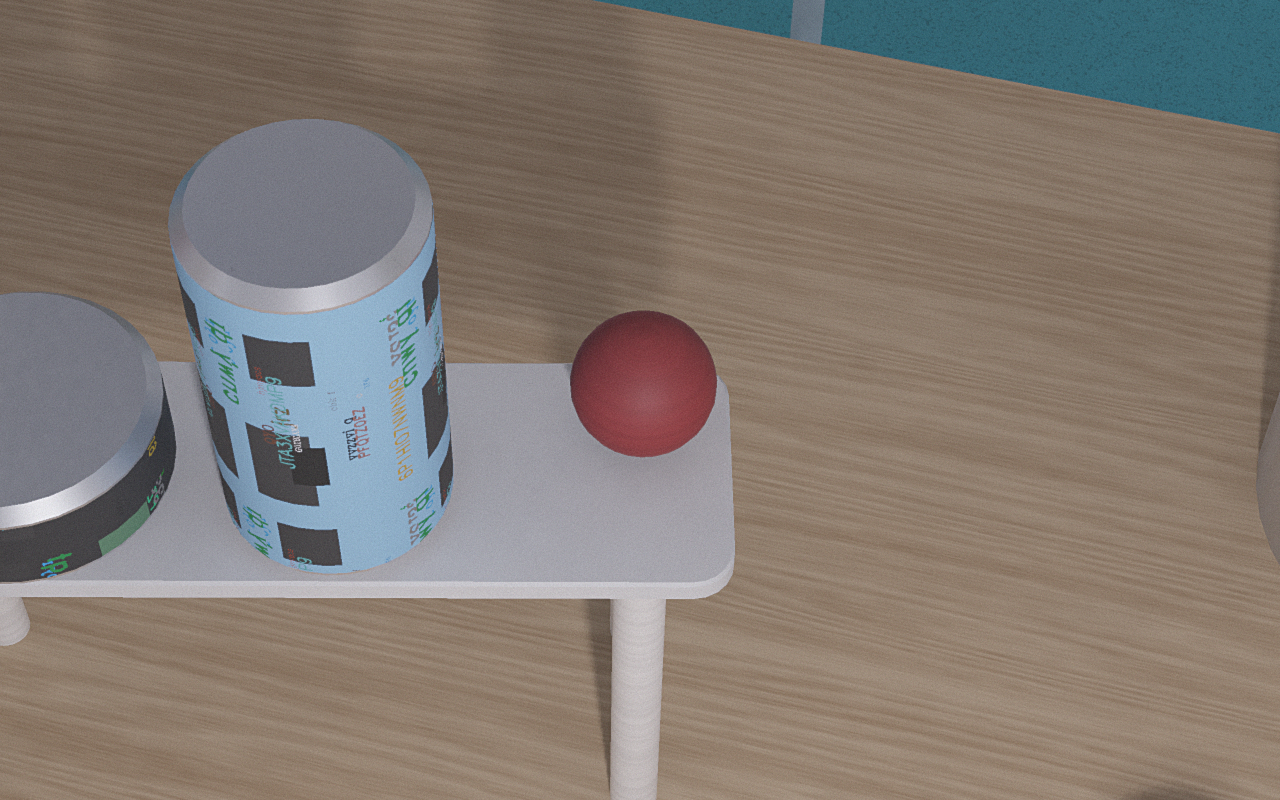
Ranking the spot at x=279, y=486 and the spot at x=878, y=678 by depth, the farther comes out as the spot at x=878, y=678.
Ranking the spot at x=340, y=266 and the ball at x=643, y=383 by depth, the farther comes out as the ball at x=643, y=383.
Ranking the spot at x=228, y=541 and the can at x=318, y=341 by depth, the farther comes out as the spot at x=228, y=541.
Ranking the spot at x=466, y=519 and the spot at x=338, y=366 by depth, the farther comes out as the spot at x=466, y=519.
